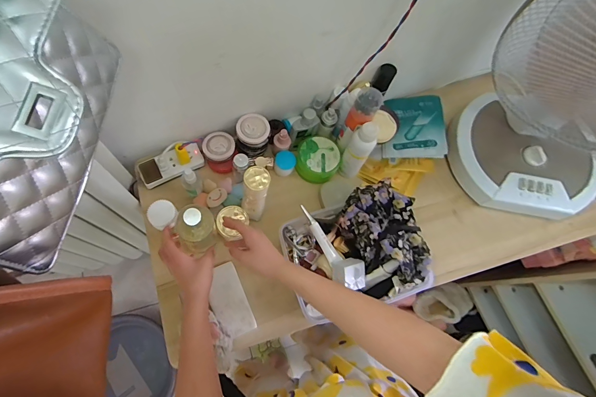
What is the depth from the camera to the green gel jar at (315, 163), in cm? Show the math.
Opposite edges: (317, 136), (317, 183)
Real span across the line of sight ≈ 11.0 cm
Apparent span = 183 − 136 = 47 px
Focal length ≈ 320 px
Distance from the camera = focal length × real span ÷ apparent span = 320 × 11.0 ÷ 47 = 74.9 cm
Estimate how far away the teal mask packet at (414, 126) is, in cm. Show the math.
Opposite edges: (382, 145), (447, 145)
Real span across the line of sight ≈ 15.7 cm
Apparent span = 447 − 382 = 65 px
Distance from the camera = focal length × real span ÷ apparent span = 320 × 15.7 ÷ 65 = 77.3 cm
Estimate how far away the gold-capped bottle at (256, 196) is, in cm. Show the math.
Opposite edges: (262, 167), (250, 219)
Real span across the line of sight ≈ 10.1 cm
Apparent span = √((262 − 250)² + (219 − 167)²) = 53 px
Distance from the camera = focal length × real span ÷ apparent span = 320 × 10.1 ÷ 53 = 61.0 cm
